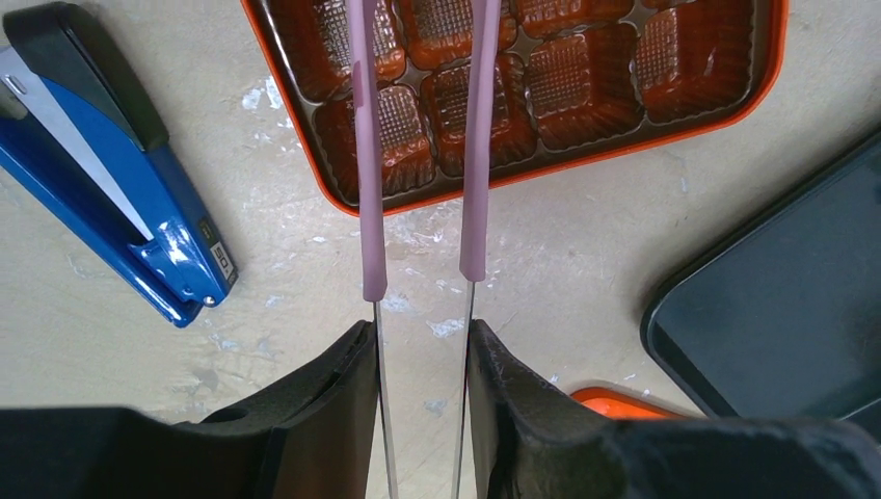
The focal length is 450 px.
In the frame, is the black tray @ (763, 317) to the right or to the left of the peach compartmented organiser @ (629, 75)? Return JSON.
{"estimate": "right"}

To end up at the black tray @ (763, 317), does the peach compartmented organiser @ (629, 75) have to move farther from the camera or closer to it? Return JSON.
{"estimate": "farther"}

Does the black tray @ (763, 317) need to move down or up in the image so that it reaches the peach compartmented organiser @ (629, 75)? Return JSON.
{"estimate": "up"}

